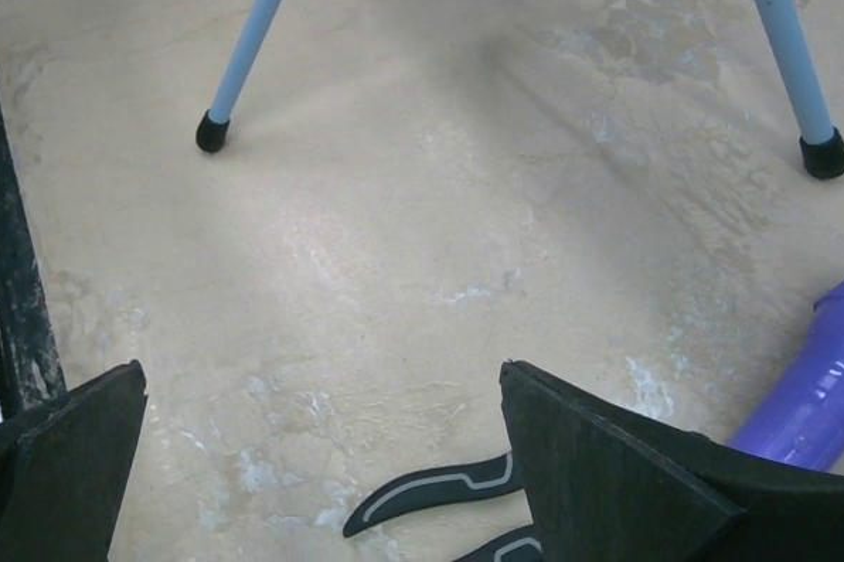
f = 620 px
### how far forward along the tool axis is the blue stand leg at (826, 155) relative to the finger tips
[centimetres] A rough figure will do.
18 cm

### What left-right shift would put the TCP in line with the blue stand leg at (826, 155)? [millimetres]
right 269 mm

